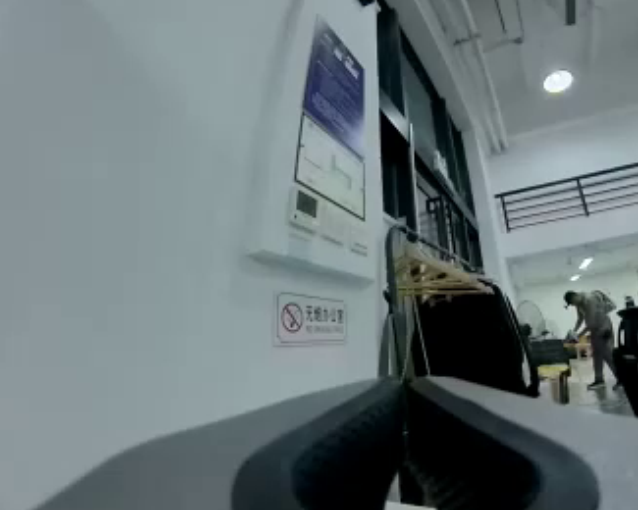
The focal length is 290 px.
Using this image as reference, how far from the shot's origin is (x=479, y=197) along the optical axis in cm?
452.7

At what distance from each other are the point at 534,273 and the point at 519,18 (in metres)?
4.806

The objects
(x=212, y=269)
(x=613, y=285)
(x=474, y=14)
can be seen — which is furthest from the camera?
(x=613, y=285)

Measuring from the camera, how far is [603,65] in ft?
10.133

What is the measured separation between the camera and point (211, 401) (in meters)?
0.493

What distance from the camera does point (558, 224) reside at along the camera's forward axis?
432.9 centimetres

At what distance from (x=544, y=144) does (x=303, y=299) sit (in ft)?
20.869

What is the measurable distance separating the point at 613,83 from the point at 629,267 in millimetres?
3844

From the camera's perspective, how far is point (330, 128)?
2.724 ft

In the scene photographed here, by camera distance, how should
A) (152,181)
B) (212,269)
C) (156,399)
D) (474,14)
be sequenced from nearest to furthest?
(156,399)
(152,181)
(212,269)
(474,14)

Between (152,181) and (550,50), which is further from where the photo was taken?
(550,50)

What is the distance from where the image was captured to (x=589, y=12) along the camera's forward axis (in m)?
2.394

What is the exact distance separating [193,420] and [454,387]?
19.59 inches

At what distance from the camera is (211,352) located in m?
0.517

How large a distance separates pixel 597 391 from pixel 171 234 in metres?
5.257

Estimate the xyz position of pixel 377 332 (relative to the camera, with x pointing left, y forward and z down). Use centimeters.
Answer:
(-17.7, 90.9, 24.7)

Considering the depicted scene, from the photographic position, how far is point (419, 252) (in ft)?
3.248

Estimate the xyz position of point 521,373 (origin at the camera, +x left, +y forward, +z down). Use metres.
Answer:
(-0.862, 1.063, 0.556)

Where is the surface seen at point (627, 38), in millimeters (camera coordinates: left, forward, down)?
(-4844, 2413, -3726)

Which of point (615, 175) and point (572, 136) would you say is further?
point (572, 136)

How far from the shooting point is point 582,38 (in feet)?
9.376

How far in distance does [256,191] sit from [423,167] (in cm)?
209.9

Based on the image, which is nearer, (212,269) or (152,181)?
(152,181)
